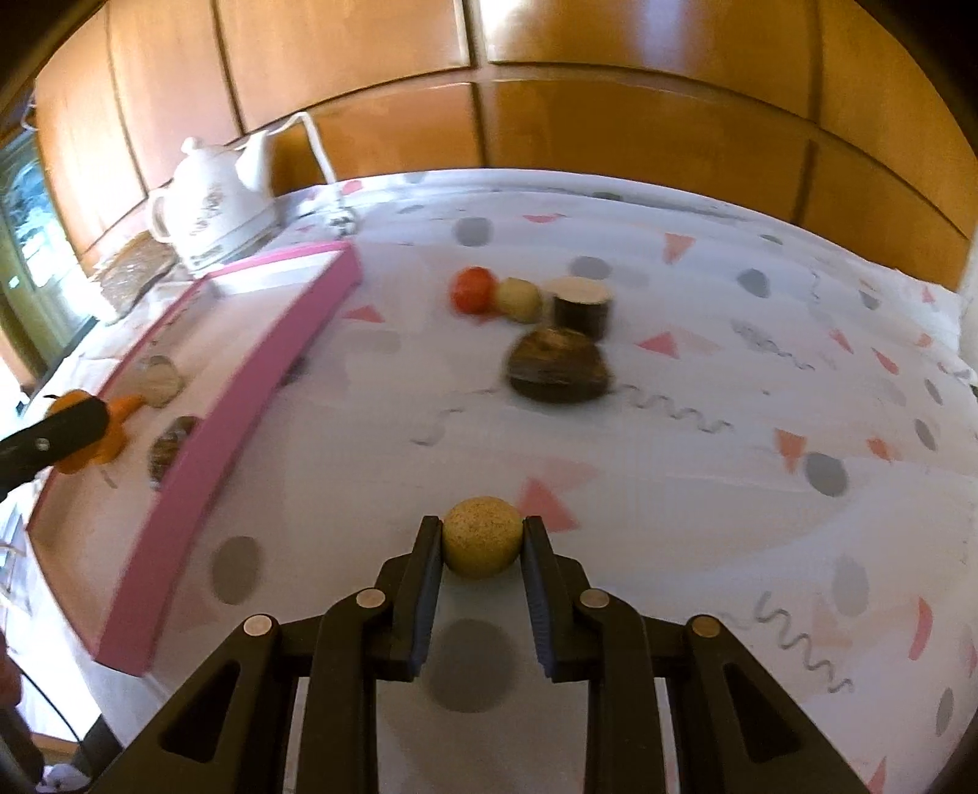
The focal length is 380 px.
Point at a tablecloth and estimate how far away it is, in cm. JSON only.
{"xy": [703, 488], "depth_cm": 13.5}
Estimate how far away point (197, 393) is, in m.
0.196
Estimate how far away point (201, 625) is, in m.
0.106
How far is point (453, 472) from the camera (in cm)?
14.9
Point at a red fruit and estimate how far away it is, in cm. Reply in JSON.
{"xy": [472, 288], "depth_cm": 20.6}
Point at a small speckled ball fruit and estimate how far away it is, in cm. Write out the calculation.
Position in the image: (483, 536)
Endpoints: (442, 539), (522, 536)
Size in the image = √((522 - 442)² + (539 - 536)²) = 80 px
Real size ≈ 2.4 cm
Depth = focal length · real size / size in the image = 380 · 2.4 / 80 = 11.4 cm
